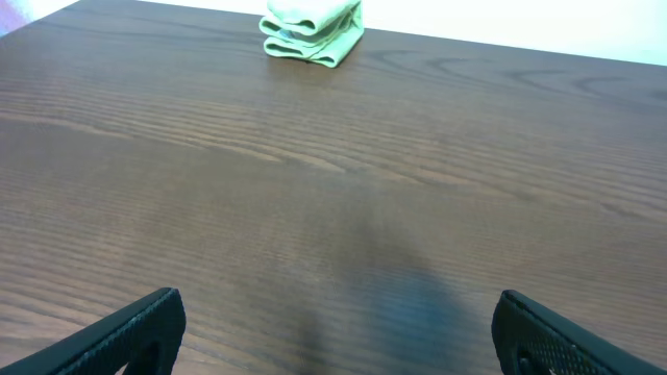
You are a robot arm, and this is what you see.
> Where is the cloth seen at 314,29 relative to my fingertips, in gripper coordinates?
2.8 cm to the left, then 6.4 cm up, then 40.1 cm forward.
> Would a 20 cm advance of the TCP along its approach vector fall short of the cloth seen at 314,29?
Yes.
